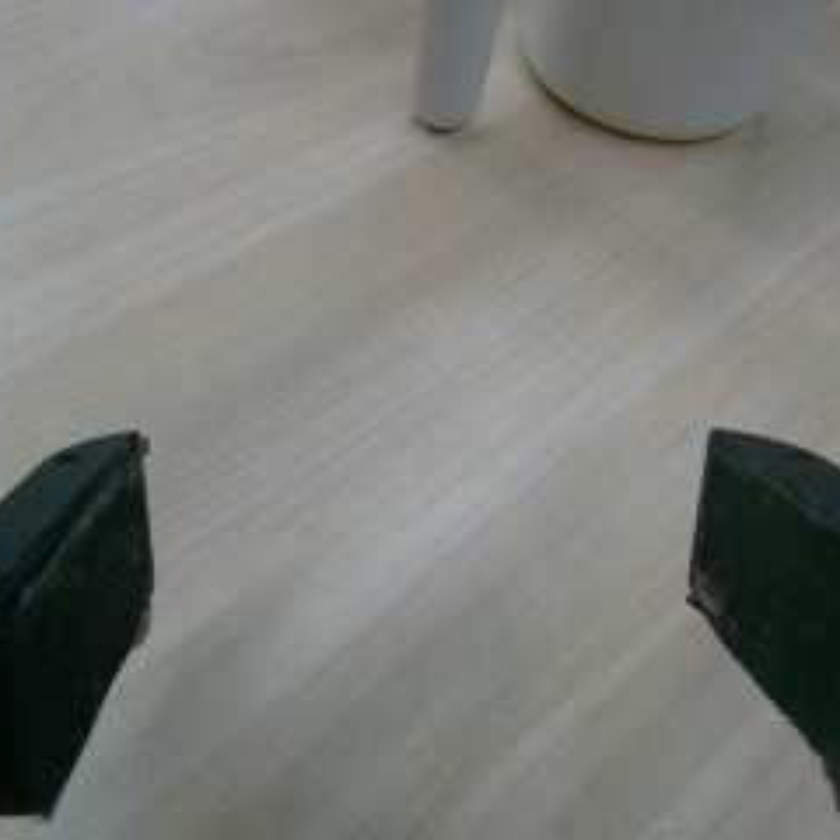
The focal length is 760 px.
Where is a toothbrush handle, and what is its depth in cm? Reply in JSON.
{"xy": [453, 57], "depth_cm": 17.8}
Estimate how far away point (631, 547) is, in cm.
13.7
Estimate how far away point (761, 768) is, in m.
0.118
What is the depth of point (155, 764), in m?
0.112
